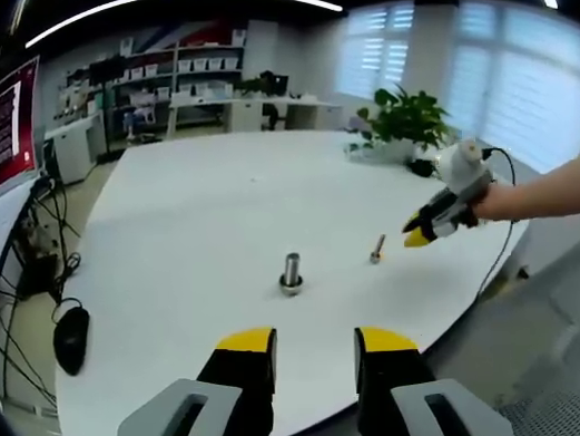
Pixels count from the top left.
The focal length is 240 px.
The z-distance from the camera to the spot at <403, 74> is 244.5cm.
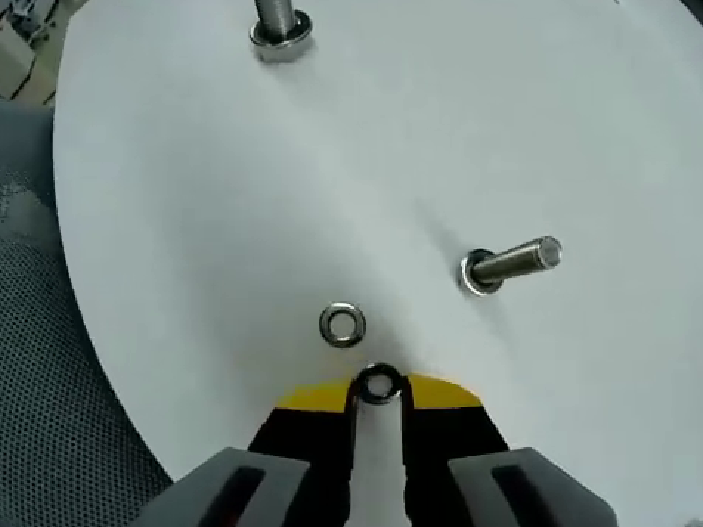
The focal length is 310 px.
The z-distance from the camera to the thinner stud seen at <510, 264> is 8.7cm.
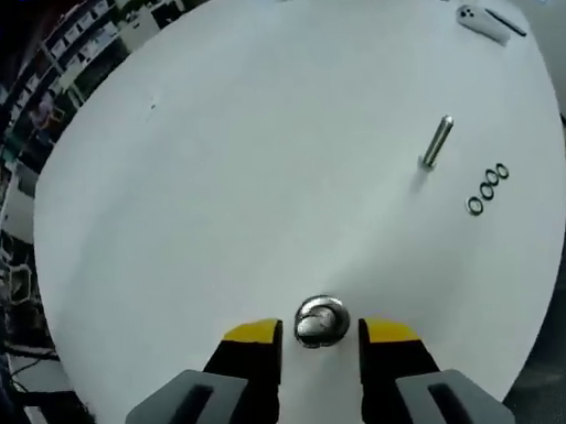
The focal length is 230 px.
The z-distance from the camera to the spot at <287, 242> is 19.0cm.
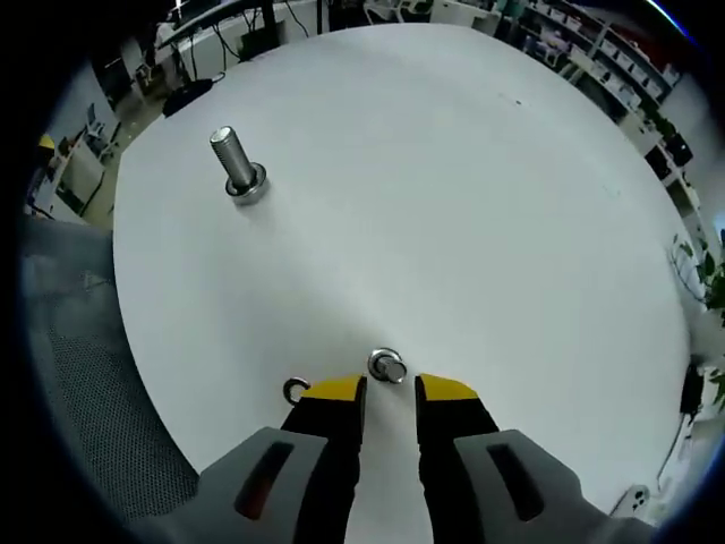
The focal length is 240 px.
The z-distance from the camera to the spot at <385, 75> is 25.6cm.
